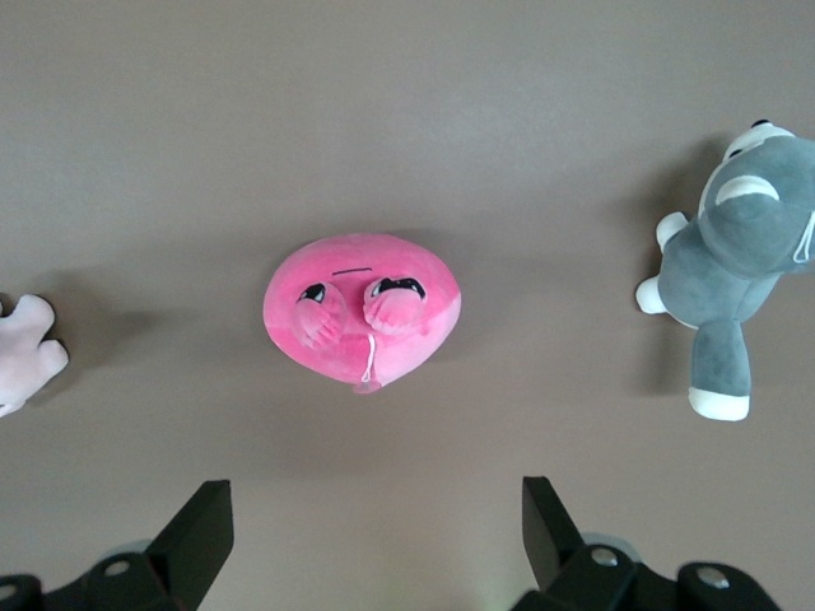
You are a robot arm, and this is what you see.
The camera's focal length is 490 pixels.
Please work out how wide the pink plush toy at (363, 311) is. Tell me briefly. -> Close to 16.3 cm.
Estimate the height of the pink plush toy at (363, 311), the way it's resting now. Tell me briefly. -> It's 19.5 cm tall.
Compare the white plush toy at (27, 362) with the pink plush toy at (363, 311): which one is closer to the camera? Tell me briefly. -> The pink plush toy is closer.
